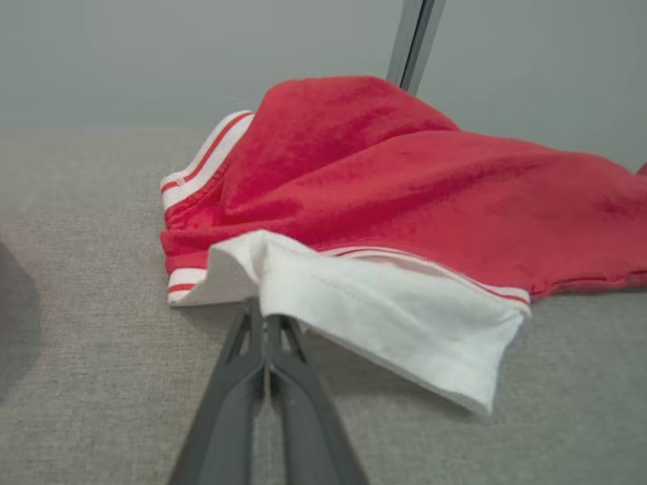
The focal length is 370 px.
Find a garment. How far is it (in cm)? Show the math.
Pixel: (504, 221)
Opposite edges: (160, 188), (625, 287)
Size in pixels = √((625 - 160)² + (287 - 188)²) = 475 px
Actual size ≈ 25.2 cm
Depth = focal length · actual size / size in pixels = 370 · 25.2 / 475 = 19.6 cm
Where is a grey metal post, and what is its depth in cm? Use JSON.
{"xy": [419, 23], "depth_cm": 54.9}
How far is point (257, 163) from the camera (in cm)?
18.6
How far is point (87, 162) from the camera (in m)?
0.271
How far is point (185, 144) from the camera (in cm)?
30.3
